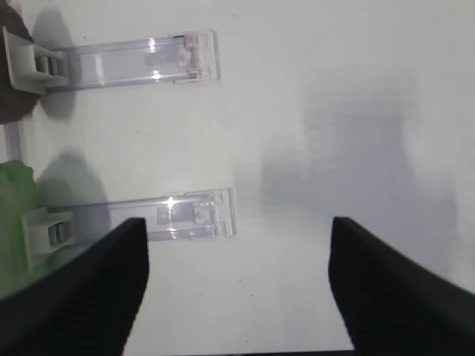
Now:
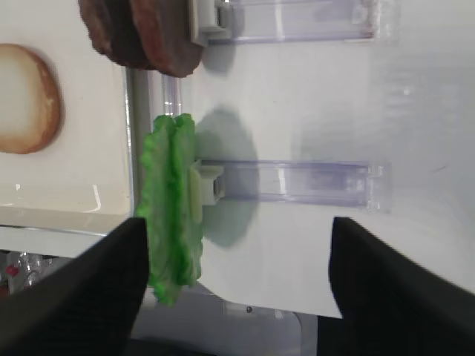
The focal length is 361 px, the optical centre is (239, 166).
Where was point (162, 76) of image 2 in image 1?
[4, 127]
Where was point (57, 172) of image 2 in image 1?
out of view
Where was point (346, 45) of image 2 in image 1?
[177, 86]
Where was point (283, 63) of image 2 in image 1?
[122, 105]
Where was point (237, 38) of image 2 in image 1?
[76, 85]
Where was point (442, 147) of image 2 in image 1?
[272, 171]
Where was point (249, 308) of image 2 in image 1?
out of view
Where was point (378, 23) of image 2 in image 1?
[202, 65]
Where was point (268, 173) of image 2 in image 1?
[118, 213]
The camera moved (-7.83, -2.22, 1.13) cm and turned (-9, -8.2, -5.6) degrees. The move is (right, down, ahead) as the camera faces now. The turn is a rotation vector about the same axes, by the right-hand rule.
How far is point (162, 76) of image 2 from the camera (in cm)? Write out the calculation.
In image 1: (4, 127)
Lens distortion: small
Corrected for the turn = (4, 127) rotated by (9, 8.2, 5.6) degrees = (73, 54)
Shift in x = 73 - 162 = -89 px
Pixels from centre = 73 - 239 = -166 px
Depth = (focal length * move right - pixels from centre * move ahead) / shift = (361 * (-7.83) - (-166) * 1.13) / (-89) = (-2826.63 - (-187.58)) / (-89) = -2639.05 / (-89) = 29.7 cm
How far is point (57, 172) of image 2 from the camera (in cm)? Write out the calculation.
In image 1: out of view, so can't triangulate
Depth ~ 33.3 cm
